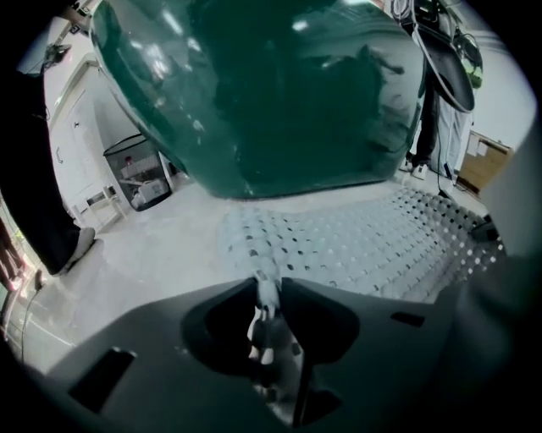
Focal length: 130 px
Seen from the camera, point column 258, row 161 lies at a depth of 254 millimetres.
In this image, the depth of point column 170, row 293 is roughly 150 millimetres.
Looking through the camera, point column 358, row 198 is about 307 millimetres away.
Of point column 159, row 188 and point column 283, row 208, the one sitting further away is point column 159, row 188.
